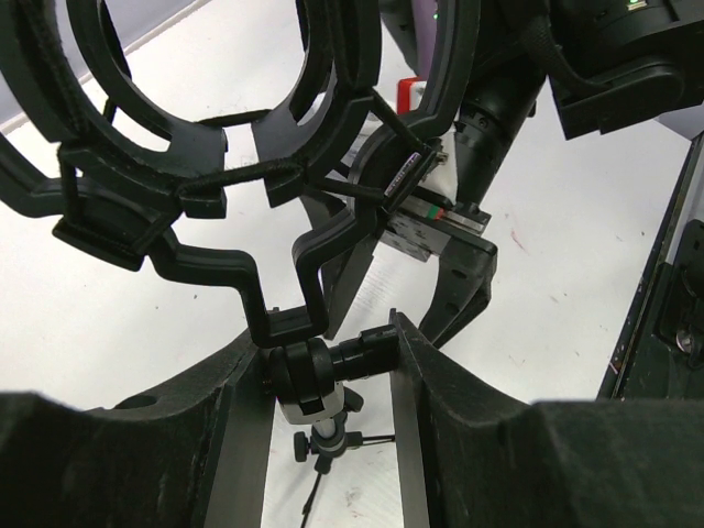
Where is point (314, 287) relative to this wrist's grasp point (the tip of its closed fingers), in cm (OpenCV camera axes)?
(-0.4, -1.4, -4.2)

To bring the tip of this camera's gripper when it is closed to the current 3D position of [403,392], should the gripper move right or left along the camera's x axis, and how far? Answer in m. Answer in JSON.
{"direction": "right", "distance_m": 0.018}

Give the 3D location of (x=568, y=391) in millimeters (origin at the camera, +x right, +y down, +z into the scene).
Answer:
(229, 131, 460)

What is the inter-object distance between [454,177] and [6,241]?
0.464m

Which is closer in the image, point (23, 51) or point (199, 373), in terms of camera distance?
point (23, 51)

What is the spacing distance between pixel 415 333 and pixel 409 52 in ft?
0.510

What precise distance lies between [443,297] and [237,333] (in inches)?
10.57

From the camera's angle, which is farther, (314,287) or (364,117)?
(314,287)

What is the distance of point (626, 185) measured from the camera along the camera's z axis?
59.9cm

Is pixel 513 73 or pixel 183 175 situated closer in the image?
pixel 183 175

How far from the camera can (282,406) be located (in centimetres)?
12.2

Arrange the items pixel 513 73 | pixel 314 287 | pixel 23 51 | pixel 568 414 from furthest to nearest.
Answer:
pixel 513 73, pixel 314 287, pixel 23 51, pixel 568 414

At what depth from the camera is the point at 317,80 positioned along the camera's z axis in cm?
9.5

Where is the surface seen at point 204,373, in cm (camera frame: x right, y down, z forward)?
(-3.2, 2.2, 9.2)

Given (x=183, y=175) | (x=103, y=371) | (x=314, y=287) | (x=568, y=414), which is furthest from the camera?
(x=103, y=371)

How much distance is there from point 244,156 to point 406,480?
483 mm

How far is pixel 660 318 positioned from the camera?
1.677 feet

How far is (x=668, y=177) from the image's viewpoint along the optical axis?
0.618 metres

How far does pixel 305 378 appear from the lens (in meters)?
0.119

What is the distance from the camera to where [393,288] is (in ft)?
1.569

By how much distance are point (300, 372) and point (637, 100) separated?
0.207 m

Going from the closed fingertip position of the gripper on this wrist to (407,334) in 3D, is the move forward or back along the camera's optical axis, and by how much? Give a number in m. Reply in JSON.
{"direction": "back", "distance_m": 0.031}

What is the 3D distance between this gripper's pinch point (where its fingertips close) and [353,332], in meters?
0.306

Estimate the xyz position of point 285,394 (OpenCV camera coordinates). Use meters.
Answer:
(-0.019, 0.035, 0.120)

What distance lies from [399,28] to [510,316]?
36.7cm

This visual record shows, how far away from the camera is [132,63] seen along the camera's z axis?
1.818 feet

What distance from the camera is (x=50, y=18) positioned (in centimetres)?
6.2
